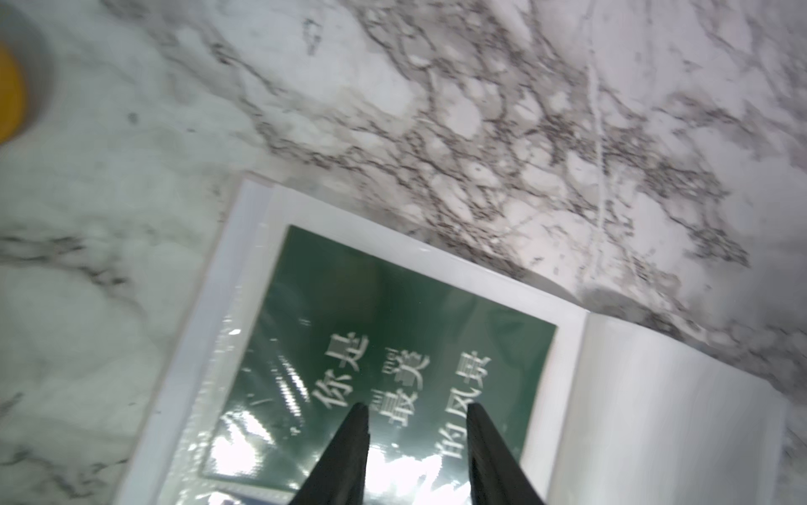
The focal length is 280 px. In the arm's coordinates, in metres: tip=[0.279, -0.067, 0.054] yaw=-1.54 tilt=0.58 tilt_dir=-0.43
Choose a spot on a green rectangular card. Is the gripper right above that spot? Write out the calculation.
Green rectangular card: at (365, 332)
Where the gripper would land: (391, 379)
Error right in the picture ≈ -0.011 m
Error up in the picture ≈ 0.020 m
Picture right, in the arm's axes = (cos(yaw), sin(yaw)) = (cos(-1.54), sin(-1.54)) = (0.031, -1.000)
Picture up, in the arm's axes = (-sin(yaw), cos(yaw)) = (1.000, 0.031)
Move = error right · picture right + error up · picture up = -0.011 · (0.031, -1.000) + 0.020 · (1.000, 0.031) = (0.020, 0.012) m
Target = tip + move = (0.279, -0.067) + (0.020, 0.012) = (0.299, -0.055) m
Length of the move = √(0.020² + 0.012²) = 0.023 m
Lined up (within 0.02 m)? 0.023 ≥ 0.02, so no
